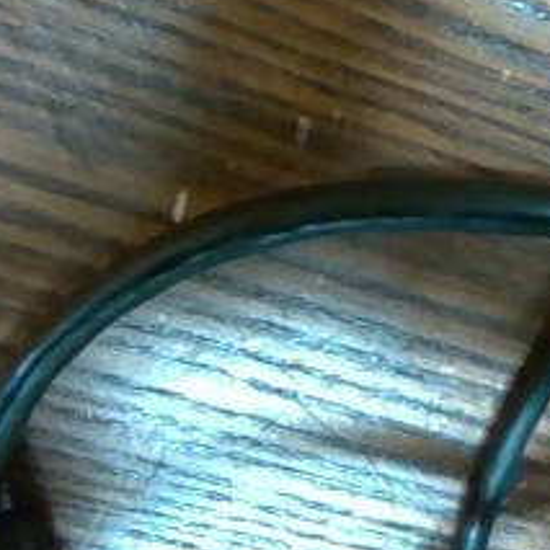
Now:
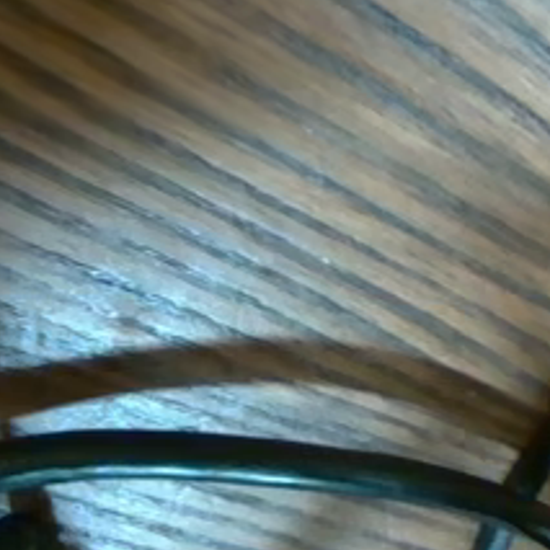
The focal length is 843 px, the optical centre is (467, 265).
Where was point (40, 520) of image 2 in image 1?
on the gripper
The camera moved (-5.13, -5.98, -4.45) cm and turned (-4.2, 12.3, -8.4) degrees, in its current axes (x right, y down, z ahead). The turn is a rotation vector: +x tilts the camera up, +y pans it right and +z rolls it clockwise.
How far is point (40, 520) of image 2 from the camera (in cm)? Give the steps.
In image 1: it moves with the camera, so can't triangulate
Depth by eye ≈ 9.3 cm
